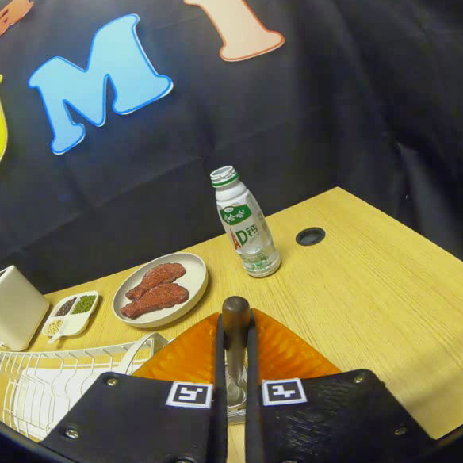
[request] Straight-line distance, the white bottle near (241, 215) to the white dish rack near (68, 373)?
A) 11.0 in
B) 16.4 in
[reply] B
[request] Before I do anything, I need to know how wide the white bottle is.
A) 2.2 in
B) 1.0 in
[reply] A
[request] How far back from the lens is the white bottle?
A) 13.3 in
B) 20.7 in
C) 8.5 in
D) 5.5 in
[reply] A
